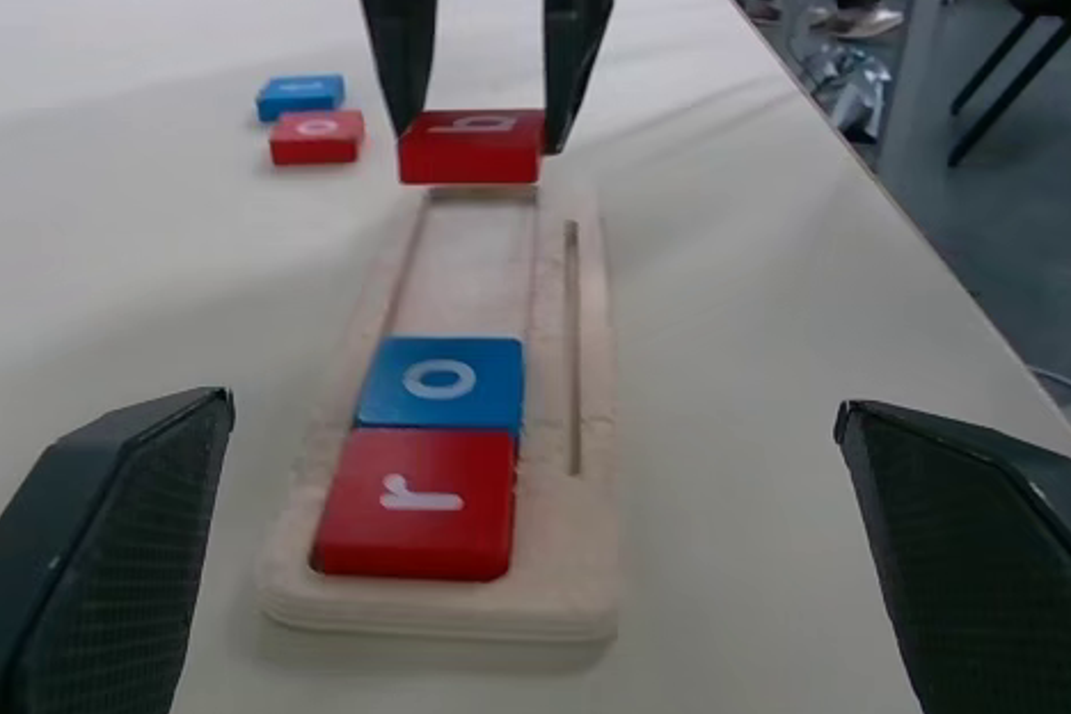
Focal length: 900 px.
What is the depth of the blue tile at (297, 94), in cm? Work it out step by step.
True span ≈ 3.5 cm
Edge pixels: (256, 103), (344, 85)
Span in the image = √((344 − 256)² + (103 − 85)²) = 90 px
Depth = focal length × true span / span in the image = 900 × 3.5 / 90 = 35.0 cm
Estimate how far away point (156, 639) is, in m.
0.078
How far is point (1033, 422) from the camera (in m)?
0.186
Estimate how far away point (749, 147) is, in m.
0.320
